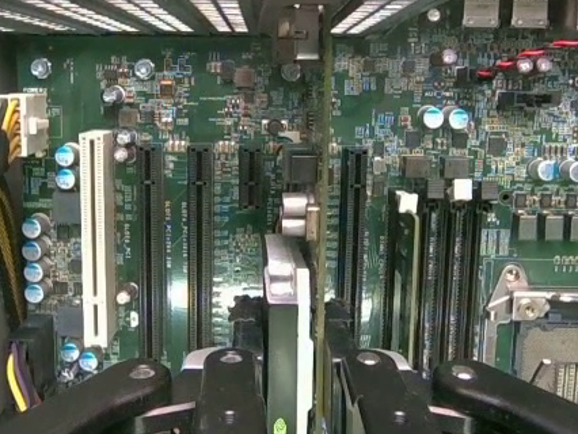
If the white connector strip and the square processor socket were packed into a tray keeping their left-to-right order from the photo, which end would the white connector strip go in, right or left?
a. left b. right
a.
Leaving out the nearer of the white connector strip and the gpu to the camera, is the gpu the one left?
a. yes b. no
b.
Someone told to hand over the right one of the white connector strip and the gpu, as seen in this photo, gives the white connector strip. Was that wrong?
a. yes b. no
a.
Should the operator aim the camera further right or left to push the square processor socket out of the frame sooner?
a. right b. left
b.
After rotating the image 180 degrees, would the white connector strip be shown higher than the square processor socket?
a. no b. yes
a.
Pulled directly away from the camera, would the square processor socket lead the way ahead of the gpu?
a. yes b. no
a.
